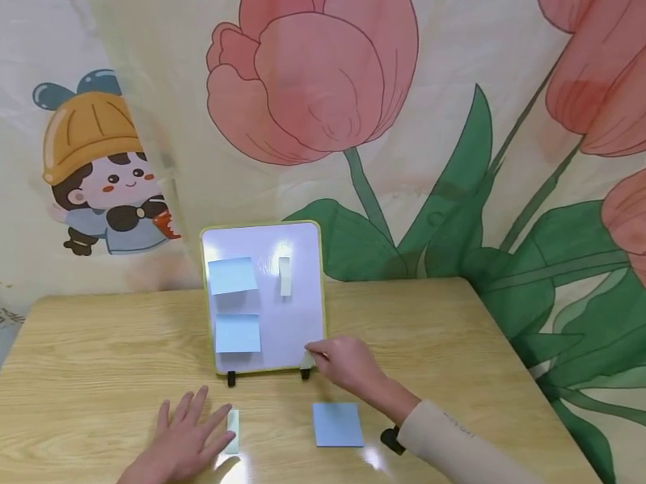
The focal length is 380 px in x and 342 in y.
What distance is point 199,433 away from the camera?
0.526 meters

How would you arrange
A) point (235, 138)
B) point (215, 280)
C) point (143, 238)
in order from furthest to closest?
point (143, 238) → point (215, 280) → point (235, 138)

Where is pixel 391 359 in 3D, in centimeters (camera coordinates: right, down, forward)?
(13.1, 25.7, 76.4)

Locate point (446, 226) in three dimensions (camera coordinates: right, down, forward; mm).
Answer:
(236, -32, 791)

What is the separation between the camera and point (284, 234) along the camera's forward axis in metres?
0.655

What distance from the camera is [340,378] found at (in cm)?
53.3

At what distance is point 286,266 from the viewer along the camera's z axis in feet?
2.152

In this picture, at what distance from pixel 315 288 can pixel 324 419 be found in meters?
0.249

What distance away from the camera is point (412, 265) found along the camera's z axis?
893mm

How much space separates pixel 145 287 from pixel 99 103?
45.3 cm

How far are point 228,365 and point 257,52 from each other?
54.8 centimetres

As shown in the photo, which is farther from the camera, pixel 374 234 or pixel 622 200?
pixel 374 234

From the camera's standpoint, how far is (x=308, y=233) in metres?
0.664

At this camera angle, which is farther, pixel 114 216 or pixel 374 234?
pixel 374 234

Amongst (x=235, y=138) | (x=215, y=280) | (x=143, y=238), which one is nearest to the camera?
(x=235, y=138)

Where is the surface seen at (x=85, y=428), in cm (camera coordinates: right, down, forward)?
(-39.2, 34.7, 57.0)

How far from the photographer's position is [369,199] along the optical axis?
0.714m

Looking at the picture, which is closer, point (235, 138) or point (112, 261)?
point (235, 138)

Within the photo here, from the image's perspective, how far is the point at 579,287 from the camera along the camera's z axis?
2.383 feet

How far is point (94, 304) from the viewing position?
758 millimetres

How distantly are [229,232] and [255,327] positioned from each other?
0.633 ft

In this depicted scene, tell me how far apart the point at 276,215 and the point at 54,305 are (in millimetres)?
532

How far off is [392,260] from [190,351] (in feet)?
1.573
